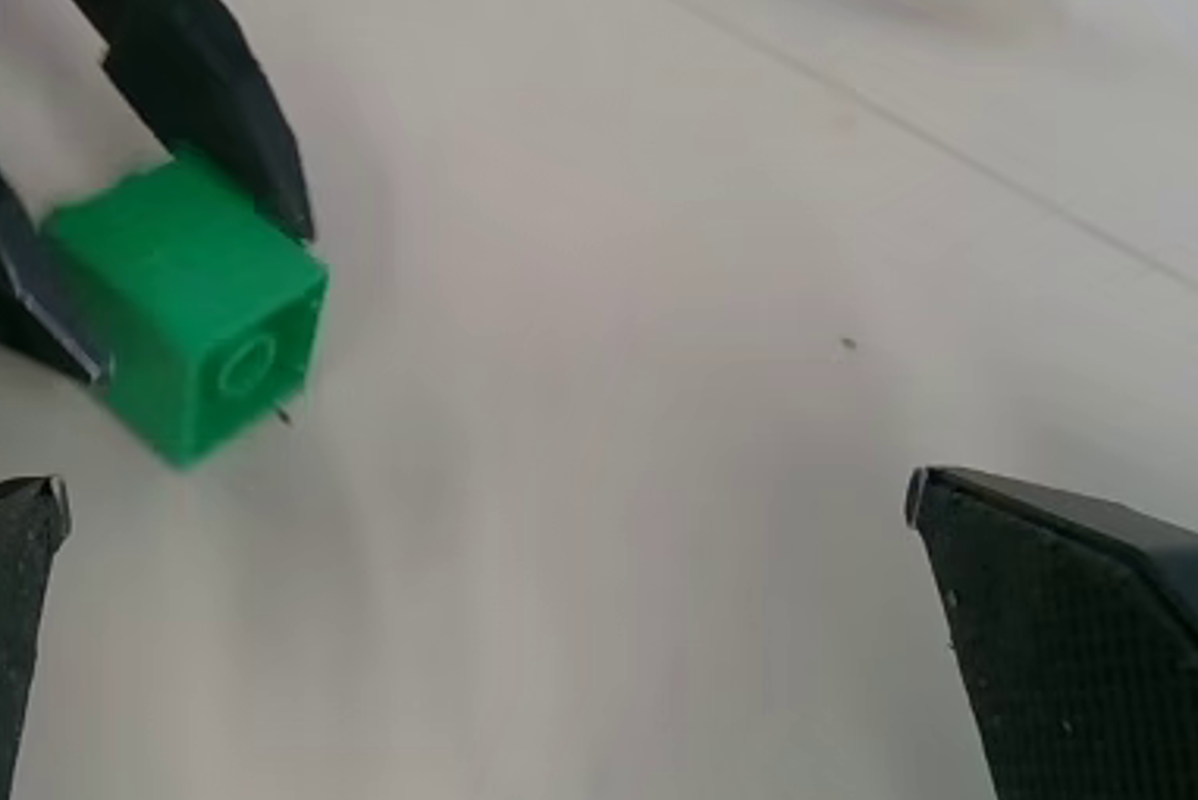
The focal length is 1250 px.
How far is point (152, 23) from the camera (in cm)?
22.1
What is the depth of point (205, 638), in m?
0.20
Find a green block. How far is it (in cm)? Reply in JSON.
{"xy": [186, 305], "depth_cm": 19.9}
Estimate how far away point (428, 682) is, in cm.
20.0
